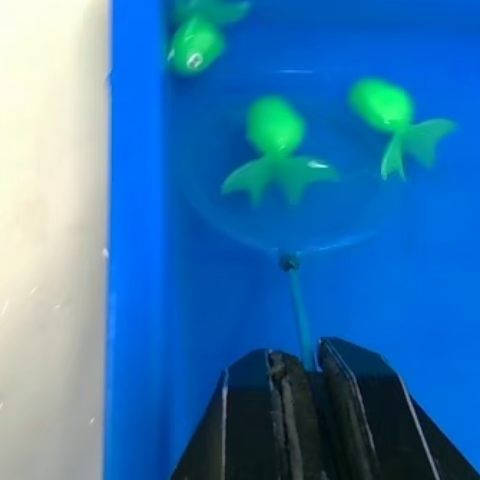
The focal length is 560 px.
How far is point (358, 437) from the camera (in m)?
0.065
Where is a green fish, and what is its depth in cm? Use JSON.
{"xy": [270, 131], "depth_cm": 16.7}
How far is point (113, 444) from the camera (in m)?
0.093
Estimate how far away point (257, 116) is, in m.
0.170
